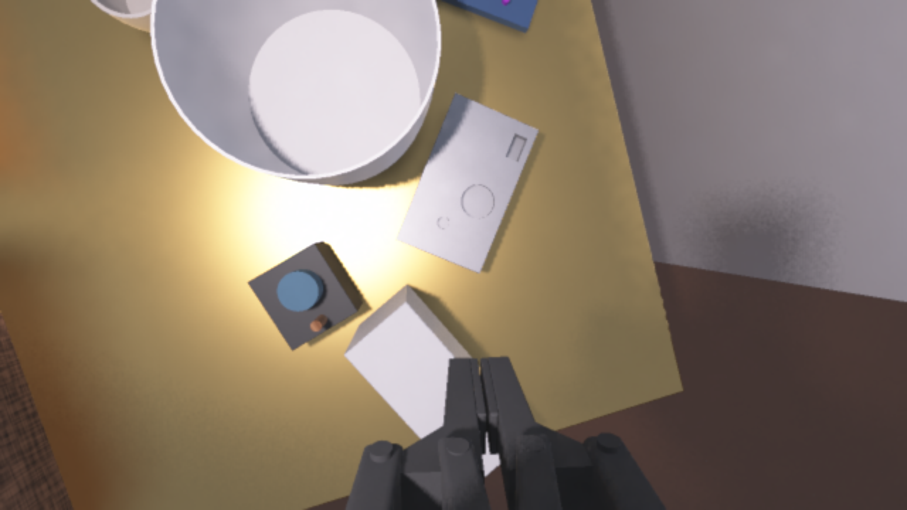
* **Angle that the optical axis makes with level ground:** 84°
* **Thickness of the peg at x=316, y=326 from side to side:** 0.9 cm
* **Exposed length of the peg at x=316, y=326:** 2.8 cm
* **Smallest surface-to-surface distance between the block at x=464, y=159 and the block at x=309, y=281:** 6.2 cm
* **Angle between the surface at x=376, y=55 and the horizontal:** 0°
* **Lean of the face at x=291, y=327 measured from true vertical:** 90°
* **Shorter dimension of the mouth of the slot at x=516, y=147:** 1.2 cm
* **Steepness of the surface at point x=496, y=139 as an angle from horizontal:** 0°
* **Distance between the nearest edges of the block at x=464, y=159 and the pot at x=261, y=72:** 1.7 cm
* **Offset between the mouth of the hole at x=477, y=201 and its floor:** 0.6 cm
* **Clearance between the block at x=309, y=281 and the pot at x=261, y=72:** 5.0 cm
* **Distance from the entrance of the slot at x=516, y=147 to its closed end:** 1.1 cm
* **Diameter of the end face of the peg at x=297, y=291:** 3.3 cm
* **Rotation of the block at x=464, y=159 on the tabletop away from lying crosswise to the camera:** 68°
